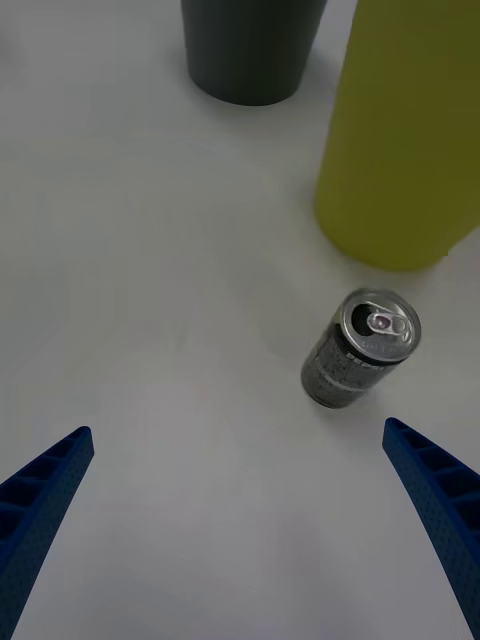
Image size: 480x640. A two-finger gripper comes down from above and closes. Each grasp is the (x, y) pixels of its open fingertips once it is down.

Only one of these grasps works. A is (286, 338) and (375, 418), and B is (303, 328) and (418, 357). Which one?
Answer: B

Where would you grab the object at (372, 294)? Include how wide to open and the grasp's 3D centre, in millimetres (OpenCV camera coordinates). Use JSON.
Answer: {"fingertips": [[319, 307], [405, 381]], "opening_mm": 74, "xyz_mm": [84, 14, 264]}

